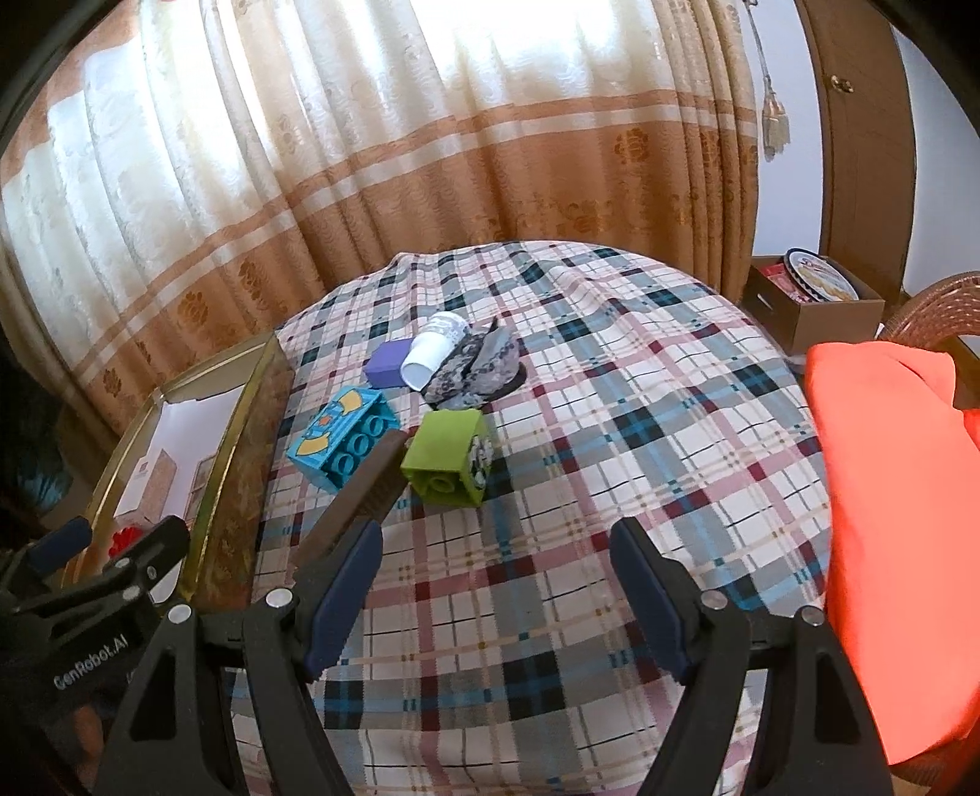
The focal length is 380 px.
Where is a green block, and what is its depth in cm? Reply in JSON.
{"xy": [447, 460], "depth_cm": 17.0}
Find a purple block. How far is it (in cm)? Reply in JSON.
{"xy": [383, 368], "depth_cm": 26.5}
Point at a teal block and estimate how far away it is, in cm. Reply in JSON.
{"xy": [345, 429], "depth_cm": 20.4}
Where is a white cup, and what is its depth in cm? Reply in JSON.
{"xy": [444, 330], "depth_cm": 25.1}
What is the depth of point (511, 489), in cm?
18.5
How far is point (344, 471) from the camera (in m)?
0.207
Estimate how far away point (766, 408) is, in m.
0.163
